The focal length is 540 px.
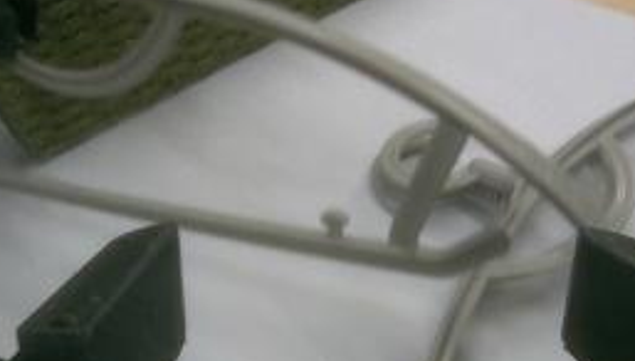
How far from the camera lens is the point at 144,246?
86 mm

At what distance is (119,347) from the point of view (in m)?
0.072

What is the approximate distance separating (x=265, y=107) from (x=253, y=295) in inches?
6.48

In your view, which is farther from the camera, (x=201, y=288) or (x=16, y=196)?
(x=16, y=196)

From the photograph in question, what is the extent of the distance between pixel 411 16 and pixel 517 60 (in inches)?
4.36

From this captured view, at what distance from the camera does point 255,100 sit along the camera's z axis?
0.405 metres

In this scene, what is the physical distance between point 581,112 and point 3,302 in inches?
14.38

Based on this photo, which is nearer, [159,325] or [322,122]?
[159,325]

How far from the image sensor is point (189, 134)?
383 millimetres

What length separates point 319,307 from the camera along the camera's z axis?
0.867 feet

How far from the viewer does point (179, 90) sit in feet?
1.393

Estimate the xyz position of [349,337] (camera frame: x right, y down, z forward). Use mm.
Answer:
(15, 75, 250)

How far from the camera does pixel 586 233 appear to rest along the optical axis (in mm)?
93

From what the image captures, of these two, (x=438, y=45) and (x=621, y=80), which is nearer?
(x=621, y=80)

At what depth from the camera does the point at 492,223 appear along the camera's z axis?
285 millimetres

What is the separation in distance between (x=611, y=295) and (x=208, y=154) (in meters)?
0.306

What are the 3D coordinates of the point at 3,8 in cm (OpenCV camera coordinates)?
(-12.2, -6.6, 21.4)

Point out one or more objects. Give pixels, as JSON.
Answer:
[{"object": "held hanger", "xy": [470, 246]}]
